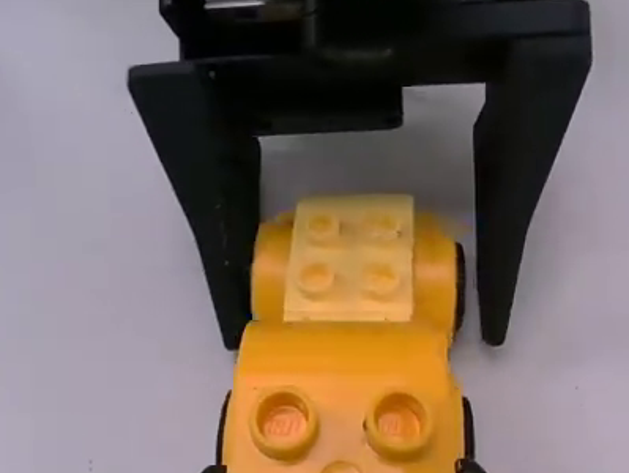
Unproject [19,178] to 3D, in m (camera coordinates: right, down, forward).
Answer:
(-0.111, -0.022, 0.238)

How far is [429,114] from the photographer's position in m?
0.241

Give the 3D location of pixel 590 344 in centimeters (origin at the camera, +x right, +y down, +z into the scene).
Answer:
(8.2, 3.2, 17.9)

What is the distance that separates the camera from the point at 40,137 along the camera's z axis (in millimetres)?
251

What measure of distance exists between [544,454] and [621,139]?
0.412 ft

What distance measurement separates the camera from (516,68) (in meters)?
0.145

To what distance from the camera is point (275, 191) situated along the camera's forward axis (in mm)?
224

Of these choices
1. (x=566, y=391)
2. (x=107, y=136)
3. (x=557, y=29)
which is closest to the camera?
(x=557, y=29)

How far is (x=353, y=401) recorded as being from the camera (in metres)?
0.090

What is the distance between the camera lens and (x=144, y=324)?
196 mm

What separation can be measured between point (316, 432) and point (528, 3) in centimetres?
11.3

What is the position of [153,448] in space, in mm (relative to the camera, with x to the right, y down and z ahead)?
(-45, 59, 172)

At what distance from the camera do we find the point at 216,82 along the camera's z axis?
0.540 feet

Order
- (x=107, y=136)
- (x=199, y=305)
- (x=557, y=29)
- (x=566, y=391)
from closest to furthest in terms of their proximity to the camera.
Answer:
(x=557, y=29) < (x=566, y=391) < (x=199, y=305) < (x=107, y=136)

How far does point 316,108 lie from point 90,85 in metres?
0.128

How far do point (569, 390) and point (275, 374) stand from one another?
0.371 ft

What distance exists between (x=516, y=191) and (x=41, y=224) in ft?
0.538

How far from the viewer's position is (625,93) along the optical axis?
9.43 inches

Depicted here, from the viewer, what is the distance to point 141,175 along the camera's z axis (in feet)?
0.769

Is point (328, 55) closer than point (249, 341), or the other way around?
point (249, 341)

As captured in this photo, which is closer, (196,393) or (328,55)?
(328,55)

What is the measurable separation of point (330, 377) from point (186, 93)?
0.296ft

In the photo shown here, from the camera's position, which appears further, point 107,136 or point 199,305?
point 107,136
